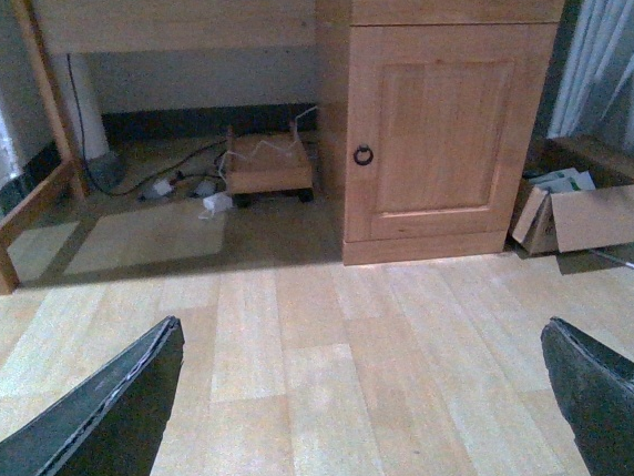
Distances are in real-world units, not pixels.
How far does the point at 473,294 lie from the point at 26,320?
95.1 cm

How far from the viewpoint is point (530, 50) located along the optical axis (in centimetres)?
84.4

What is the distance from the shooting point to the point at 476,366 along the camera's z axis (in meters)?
0.788

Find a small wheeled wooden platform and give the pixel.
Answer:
[268, 164]

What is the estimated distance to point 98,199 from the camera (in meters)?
1.417

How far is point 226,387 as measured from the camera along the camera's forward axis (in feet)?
2.503

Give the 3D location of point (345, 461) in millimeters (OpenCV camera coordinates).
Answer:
(41, 325, 643)

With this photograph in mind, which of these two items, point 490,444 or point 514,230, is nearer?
point 490,444

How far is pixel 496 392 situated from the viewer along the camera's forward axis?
74.1 cm

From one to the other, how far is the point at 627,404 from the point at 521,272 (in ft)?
3.340

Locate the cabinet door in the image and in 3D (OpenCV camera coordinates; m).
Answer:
(446, 129), at (0.263, -0.221, 0.892)

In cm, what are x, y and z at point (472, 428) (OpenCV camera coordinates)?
(24.3, 29.8, 68.4)

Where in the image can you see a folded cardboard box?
(590, 218)

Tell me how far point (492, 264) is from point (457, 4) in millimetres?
564

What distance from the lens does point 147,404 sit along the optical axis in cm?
8.4

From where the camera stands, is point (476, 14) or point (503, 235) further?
point (503, 235)

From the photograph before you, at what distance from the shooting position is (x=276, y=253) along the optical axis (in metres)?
1.111

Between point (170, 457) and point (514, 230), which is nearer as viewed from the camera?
point (170, 457)

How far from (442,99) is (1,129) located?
3.674ft

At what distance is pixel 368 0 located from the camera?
778 millimetres
